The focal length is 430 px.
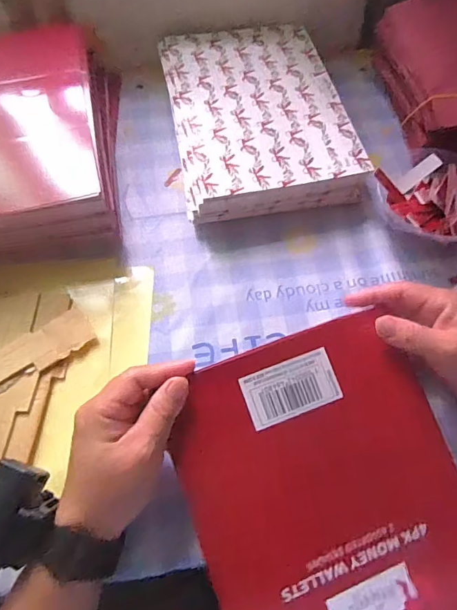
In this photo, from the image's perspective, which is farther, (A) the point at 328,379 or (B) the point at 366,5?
(B) the point at 366,5

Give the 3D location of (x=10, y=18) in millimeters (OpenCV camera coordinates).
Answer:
(-255, -336, 520)

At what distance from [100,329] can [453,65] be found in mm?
444

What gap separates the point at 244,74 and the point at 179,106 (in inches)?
3.55

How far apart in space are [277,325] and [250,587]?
0.685ft

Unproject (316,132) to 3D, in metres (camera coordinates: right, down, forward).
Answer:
(0.094, -0.183, 0.457)

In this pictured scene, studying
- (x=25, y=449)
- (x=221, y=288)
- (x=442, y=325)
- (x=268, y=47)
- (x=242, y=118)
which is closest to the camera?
(x=442, y=325)

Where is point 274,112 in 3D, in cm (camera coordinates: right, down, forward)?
(5.0, -21.0, 47.3)

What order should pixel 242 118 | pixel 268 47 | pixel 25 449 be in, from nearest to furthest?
1. pixel 25 449
2. pixel 242 118
3. pixel 268 47

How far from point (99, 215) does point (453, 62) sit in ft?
1.299

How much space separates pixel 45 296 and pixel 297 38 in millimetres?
426

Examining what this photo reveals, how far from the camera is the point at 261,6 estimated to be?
1.913 feet

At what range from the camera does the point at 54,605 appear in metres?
0.274

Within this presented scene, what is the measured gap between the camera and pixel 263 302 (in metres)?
0.419

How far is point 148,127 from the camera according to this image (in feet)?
1.738

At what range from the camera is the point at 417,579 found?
301 millimetres

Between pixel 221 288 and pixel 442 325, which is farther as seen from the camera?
pixel 221 288

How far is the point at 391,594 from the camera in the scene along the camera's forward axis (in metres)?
0.299

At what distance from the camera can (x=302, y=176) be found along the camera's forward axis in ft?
1.411

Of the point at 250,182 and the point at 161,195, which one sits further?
the point at 161,195

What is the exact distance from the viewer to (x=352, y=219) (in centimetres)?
45.3

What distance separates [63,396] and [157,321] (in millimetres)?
102

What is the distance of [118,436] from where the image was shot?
0.952 feet
